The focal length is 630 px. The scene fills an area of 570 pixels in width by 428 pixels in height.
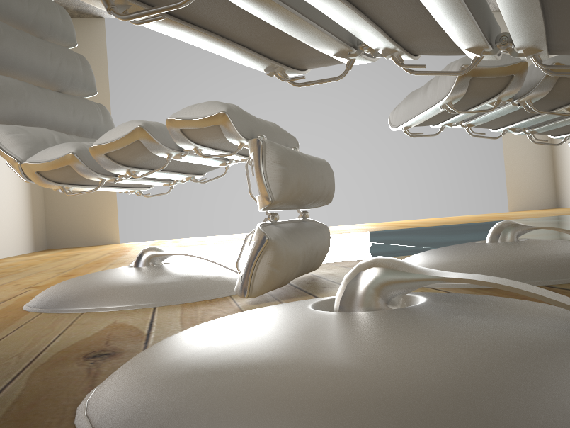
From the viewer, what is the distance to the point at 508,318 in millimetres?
529

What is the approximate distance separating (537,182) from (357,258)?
6.27 metres

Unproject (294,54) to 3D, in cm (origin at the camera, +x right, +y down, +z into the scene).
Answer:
(1, -20, 77)

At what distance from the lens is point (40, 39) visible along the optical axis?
1.59 metres

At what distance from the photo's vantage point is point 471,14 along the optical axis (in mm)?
570

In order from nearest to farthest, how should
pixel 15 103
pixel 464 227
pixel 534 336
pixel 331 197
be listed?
1. pixel 534 336
2. pixel 15 103
3. pixel 331 197
4. pixel 464 227

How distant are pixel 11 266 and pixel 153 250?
2327 mm

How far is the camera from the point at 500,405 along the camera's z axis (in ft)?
1.28

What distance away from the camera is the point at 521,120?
143 cm

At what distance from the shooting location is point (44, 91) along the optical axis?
1.50 m

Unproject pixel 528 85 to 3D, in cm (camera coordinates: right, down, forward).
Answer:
(46, -24, 118)

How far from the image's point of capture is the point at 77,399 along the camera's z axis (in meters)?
0.60

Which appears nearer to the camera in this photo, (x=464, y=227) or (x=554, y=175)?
(x=464, y=227)

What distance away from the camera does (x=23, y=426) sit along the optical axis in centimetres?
53

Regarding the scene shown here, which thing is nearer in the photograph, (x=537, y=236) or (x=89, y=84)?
(x=89, y=84)

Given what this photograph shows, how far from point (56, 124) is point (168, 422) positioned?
124 centimetres

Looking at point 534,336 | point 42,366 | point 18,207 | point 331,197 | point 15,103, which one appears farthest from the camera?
point 18,207

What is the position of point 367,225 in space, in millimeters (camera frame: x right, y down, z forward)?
(826, 115, 6257)

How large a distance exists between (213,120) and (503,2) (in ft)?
2.34

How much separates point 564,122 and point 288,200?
2.16 feet

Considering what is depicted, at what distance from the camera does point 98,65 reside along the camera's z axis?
22.1 feet

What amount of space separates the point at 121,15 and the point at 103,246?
566cm

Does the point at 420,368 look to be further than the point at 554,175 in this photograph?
No
